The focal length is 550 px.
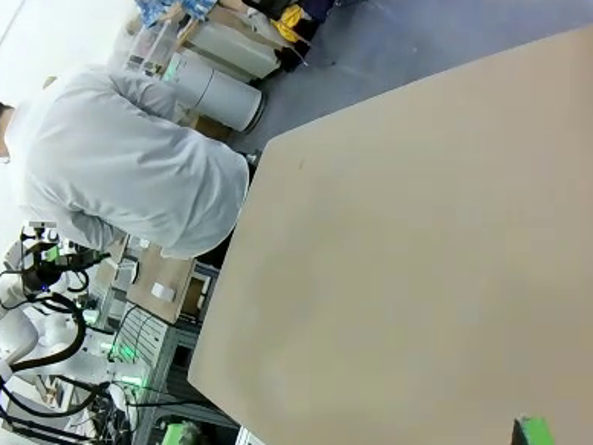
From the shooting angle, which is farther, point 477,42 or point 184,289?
point 477,42

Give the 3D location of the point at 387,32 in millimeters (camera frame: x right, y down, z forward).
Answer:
(515, -1122, 3100)

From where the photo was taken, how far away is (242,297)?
1.095 meters

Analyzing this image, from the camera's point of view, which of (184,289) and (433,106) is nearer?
(433,106)

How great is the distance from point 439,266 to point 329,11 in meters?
3.942

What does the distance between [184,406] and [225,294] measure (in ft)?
3.936

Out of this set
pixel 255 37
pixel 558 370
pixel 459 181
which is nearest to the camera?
pixel 558 370

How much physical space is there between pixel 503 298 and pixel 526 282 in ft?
0.100

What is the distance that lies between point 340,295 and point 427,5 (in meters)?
2.510

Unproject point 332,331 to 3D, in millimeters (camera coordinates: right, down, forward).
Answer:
(50, 151, 759)

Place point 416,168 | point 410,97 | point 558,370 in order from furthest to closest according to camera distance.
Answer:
point 410,97 > point 416,168 > point 558,370

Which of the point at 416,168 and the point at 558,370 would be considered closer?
the point at 558,370

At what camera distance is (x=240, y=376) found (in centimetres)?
96.8

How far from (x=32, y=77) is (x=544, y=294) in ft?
12.855

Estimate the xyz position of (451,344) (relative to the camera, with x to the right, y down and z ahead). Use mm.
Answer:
(161, 126, 550)

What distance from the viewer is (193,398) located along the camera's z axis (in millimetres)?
2205

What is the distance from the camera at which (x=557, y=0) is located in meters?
1.926

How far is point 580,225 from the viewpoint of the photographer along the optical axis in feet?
1.519

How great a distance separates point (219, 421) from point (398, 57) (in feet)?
6.731

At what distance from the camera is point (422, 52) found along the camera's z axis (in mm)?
2683

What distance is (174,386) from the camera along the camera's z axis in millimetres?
2174

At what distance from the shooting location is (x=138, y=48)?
12.104ft

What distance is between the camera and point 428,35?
8.797 ft
